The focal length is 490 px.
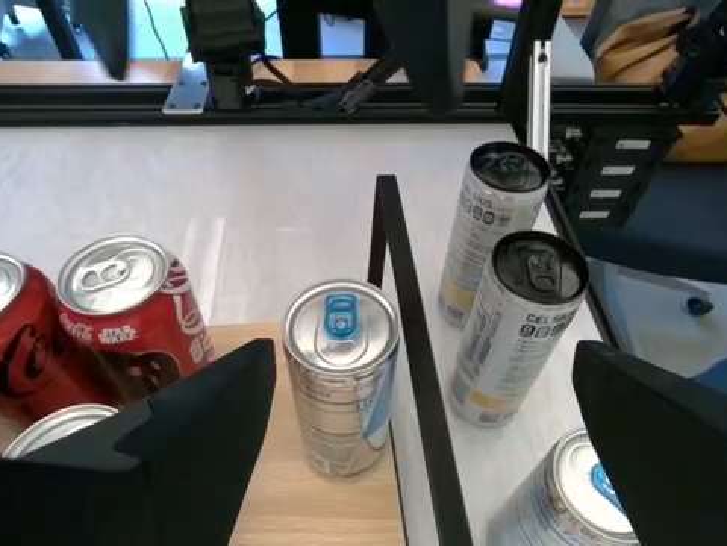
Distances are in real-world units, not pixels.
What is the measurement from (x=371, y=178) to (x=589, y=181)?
345mm

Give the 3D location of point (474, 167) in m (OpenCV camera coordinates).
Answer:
(0.074, -0.070, 0.328)

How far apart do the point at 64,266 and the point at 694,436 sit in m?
0.267

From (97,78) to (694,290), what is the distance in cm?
158.4

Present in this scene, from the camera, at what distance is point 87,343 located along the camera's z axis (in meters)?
0.238

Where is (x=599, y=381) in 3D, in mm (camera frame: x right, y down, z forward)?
(45, 21, 94)

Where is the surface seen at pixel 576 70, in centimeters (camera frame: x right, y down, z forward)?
(38.7, -36.8, 88.8)

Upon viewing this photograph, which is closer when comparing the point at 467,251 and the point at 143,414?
the point at 143,414

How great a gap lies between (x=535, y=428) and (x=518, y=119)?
0.411 metres

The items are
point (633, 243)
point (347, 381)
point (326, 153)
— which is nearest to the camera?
point (347, 381)

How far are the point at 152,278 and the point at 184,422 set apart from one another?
7.69 inches

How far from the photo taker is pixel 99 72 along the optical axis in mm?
712

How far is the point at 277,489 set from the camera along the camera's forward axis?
29.3 centimetres

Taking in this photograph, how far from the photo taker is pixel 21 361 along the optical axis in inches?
9.47

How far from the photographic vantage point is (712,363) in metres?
1.332

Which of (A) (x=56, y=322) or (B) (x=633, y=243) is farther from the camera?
(B) (x=633, y=243)

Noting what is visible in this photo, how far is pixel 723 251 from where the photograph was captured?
95.0cm

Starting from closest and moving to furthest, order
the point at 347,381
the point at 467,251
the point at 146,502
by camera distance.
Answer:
the point at 146,502 < the point at 347,381 < the point at 467,251

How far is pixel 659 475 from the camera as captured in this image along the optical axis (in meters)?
0.076

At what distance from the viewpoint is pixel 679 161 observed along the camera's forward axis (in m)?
1.104

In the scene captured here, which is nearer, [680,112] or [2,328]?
[2,328]

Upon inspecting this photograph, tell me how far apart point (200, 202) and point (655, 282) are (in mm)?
1403

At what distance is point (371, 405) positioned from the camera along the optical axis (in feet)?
0.750
